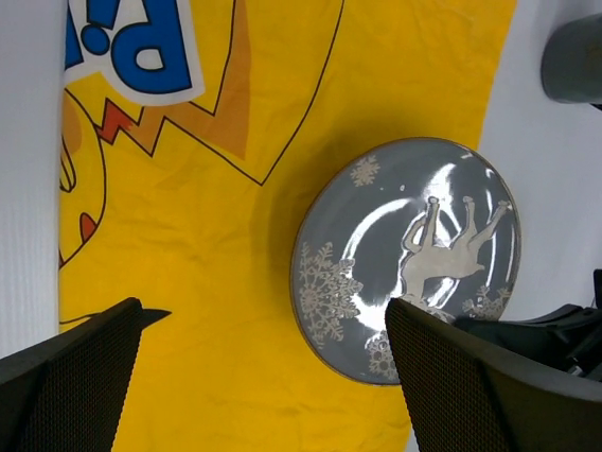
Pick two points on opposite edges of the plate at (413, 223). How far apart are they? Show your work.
True span: about 21.7 cm
Opposite edges: (298, 321), (507, 187)
Span in the image = sqrt((507 - 298)^2 + (321 - 187)^2) = 248 px
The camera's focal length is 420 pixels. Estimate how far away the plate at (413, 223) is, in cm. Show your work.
Depth = focal length * true span / span in the image = 420 * 21.7 / 248 = 36.8 cm
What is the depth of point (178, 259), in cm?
32.4
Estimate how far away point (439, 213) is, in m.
0.355
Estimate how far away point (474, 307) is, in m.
0.387
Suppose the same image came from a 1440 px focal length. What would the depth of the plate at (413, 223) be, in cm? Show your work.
Depth = focal length * true span / span in the image = 1440 * 21.7 / 248 = 126.0 cm
